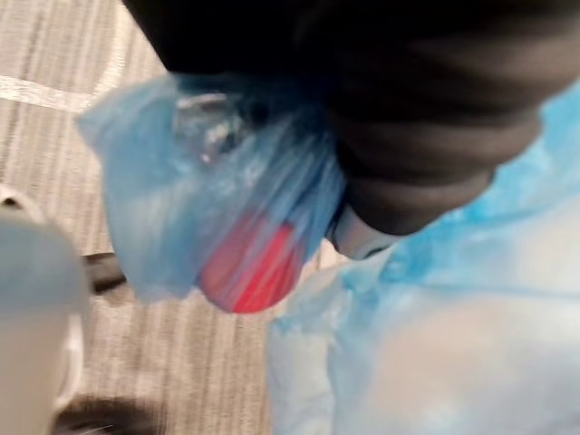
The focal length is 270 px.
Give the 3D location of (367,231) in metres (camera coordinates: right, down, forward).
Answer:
(0.019, 0.002, 0.075)

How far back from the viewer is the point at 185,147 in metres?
0.07

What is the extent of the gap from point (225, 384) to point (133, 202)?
0.58 metres

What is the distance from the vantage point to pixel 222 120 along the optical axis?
70 millimetres

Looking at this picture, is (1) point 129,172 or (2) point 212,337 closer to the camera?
(1) point 129,172

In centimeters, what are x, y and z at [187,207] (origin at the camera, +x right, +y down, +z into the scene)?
(-3.1, -0.5, 7.5)

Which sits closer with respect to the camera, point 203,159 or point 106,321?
point 203,159

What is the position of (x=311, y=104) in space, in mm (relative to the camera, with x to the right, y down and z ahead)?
(3, -31, 70)

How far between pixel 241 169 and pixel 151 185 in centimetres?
2.7

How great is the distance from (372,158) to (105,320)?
1.943 feet

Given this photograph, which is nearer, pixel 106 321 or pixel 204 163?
pixel 204 163

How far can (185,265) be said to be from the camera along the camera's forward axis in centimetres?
8.2

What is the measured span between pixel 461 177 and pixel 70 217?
2.014 feet

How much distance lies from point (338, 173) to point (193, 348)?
0.57 m

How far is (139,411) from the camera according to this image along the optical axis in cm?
49.5

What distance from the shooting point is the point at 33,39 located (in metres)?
0.48

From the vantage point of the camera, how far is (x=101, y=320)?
1.601 feet

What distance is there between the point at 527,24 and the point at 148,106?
80 millimetres

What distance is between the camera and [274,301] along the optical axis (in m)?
0.09

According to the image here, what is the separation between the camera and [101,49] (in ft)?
1.71

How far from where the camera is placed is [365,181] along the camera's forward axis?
2.56 inches
